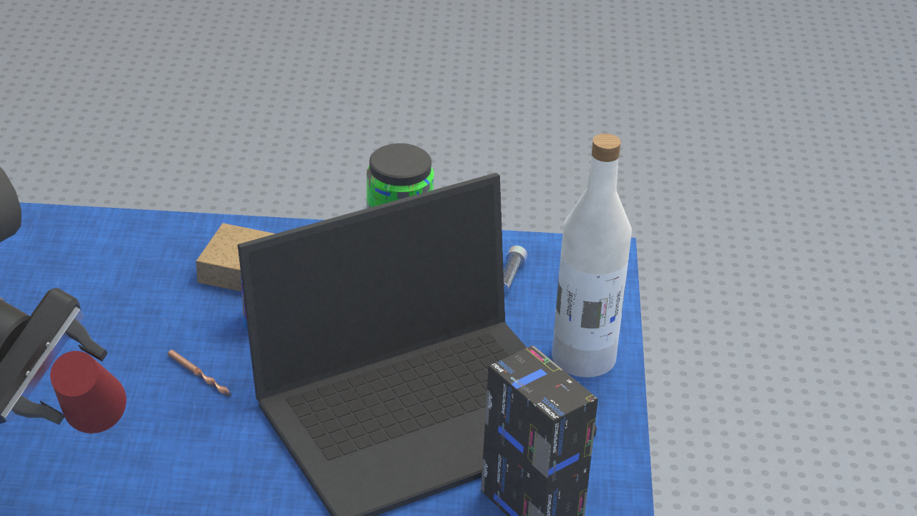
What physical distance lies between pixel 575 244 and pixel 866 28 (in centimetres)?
299.9

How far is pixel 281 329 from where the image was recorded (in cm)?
183.7

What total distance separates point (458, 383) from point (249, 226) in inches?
16.22

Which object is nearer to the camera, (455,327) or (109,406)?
(109,406)

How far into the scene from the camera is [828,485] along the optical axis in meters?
3.14

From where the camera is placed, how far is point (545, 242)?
7.029ft

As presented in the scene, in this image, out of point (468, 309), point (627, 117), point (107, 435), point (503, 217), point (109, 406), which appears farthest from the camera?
point (627, 117)

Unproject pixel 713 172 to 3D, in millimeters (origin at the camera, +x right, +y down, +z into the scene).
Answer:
(610, -205, 3982)

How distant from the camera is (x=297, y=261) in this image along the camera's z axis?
1.81 metres

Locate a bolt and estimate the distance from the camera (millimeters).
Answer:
[513,264], 2070 millimeters

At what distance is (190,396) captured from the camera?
1880 mm

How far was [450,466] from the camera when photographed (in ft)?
5.87

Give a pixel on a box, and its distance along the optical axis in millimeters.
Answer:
[536,437], 1643 millimeters

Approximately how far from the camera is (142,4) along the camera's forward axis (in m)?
4.55

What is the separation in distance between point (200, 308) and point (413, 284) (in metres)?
0.28

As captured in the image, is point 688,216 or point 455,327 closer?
point 455,327

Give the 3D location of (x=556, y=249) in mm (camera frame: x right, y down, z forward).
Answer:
(125, -11, 2132)

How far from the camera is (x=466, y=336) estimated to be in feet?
6.45

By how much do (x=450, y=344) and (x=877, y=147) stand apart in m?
2.41
